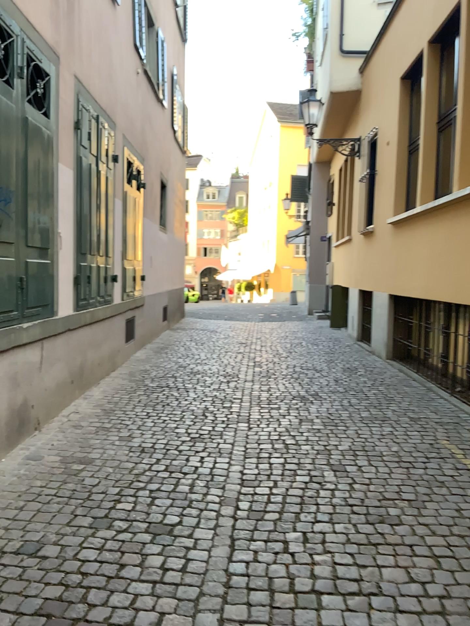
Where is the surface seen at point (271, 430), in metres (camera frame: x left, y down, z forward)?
(-0.31, 1.02, 4.30)

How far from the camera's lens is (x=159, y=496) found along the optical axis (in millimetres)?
3070

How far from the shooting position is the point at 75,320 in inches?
195

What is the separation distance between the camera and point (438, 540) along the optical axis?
8.43 feet

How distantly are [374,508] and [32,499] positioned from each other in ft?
6.33

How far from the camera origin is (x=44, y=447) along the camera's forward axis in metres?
3.78

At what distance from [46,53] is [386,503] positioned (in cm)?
413

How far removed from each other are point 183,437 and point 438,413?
2.30 metres

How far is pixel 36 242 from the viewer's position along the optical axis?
402cm

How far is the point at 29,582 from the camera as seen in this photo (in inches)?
85.8

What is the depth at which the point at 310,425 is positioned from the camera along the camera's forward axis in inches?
173

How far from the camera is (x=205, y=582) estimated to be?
224 cm

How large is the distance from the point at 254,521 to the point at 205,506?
12.6 inches

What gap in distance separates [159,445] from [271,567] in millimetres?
1733

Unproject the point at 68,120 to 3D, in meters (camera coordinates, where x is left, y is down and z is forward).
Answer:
(1.51, -1.70, 4.78)

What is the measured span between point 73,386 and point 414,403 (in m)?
3.20

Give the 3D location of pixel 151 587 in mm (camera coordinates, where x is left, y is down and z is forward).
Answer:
(344, 1175, 2195)

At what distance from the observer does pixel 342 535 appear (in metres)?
2.62
